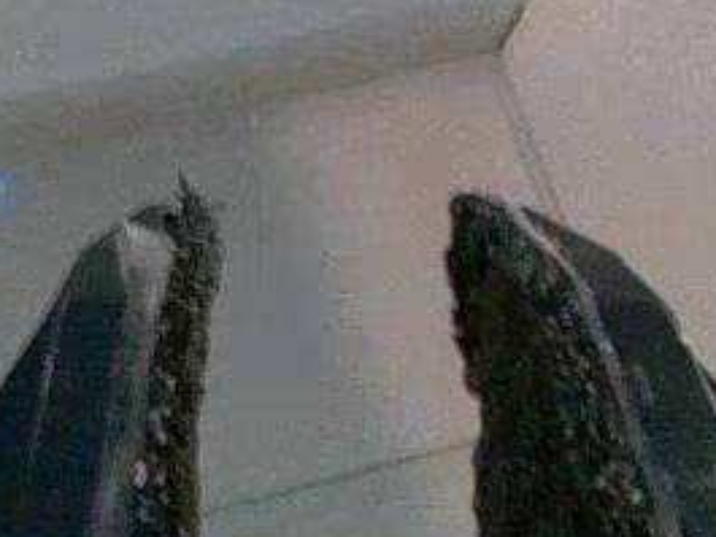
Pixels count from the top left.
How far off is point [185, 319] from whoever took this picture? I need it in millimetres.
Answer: 90 millimetres
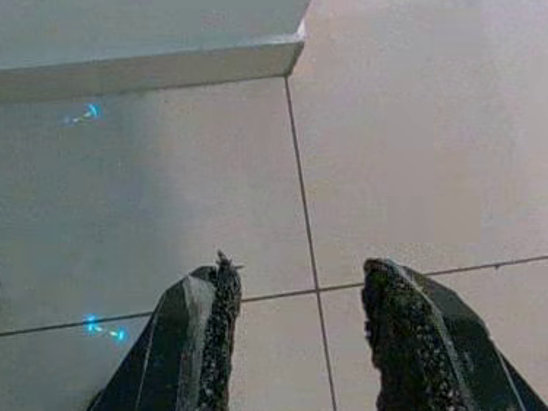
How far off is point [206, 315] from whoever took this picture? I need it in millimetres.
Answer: 91 millimetres
